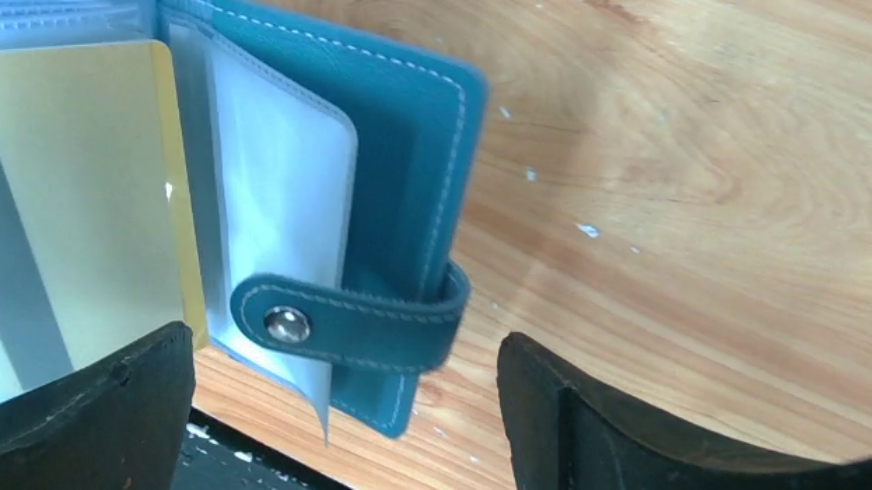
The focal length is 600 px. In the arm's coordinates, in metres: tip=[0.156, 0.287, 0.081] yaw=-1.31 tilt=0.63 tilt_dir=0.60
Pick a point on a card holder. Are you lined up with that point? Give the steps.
Card holder: pixel (331, 115)
Spot straight below the gripper: (399, 261)
Offset right in the picture ≈ 0.005 m, after correcting for the viewing angle (in raw pixels, the point is left of the landing spot)
Offset up in the picture ≈ 0.054 m
Picture right, in the arm's axes = (cos(yaw), sin(yaw)) = (cos(-1.31), sin(-1.31)) = (0.258, -0.966)
Picture up, in the arm's axes = (-sin(yaw), cos(yaw)) = (0.966, 0.258)
Move = offset right * picture right + offset up * picture up = 0.005 * (0.258, -0.966) + 0.054 * (0.966, 0.258) = (0.053, 0.009) m
Target = tip + move = (0.156, 0.287) + (0.053, 0.009) = (0.209, 0.296) m
Distance to move = sqrt(0.053^2 + 0.009^2) = 0.054 m
Lined up (within 0.02 m)? 0.054 >= 0.02, so no
